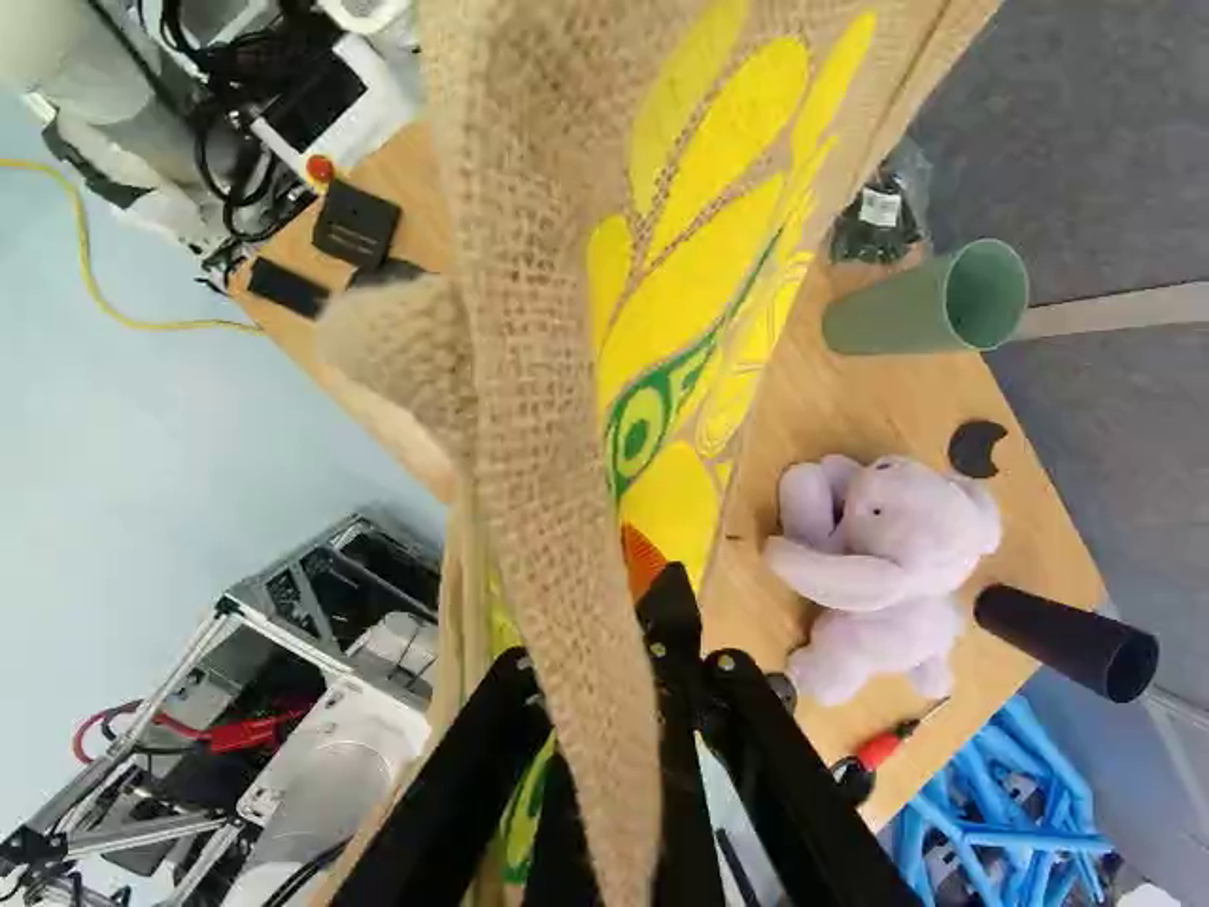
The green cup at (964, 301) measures 7.6 centimetres across.
